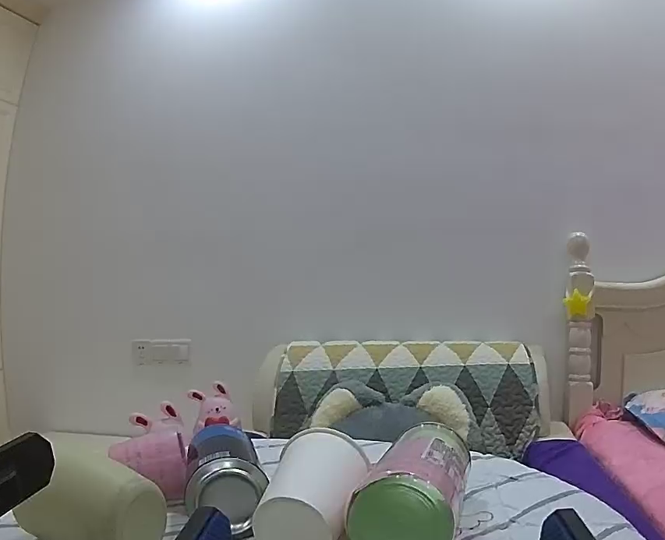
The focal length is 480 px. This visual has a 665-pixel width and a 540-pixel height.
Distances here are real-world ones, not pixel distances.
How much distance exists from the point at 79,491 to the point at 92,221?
1650mm

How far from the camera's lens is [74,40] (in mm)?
1844

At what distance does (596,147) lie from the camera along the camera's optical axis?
1.250 metres

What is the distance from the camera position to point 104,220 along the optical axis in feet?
5.462

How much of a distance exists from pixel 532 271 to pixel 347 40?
3.111 feet

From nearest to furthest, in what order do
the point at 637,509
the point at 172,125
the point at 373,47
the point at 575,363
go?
the point at 637,509
the point at 575,363
the point at 373,47
the point at 172,125

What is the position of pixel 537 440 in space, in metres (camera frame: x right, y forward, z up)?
(0.472, 0.985, -0.379)

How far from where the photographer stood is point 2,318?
1.808 meters

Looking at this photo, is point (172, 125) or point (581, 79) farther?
point (172, 125)

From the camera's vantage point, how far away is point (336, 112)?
145.8cm

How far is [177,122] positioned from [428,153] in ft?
2.874

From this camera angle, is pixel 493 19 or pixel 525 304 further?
pixel 493 19

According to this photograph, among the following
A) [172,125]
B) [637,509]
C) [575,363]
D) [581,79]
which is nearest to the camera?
[637,509]

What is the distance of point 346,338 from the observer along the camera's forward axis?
1.384 meters

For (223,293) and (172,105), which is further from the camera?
(172,105)

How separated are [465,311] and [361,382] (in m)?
0.374

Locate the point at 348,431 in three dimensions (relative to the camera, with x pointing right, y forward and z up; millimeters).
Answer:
(33, 1004, -348)

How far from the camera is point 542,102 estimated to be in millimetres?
1303

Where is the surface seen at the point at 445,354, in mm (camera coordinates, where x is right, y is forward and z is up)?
(289, 1196, -214)

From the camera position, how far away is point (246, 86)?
5.093 ft

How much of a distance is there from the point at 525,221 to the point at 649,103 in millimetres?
609

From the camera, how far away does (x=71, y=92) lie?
179.8 centimetres

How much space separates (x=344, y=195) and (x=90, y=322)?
40.94 inches
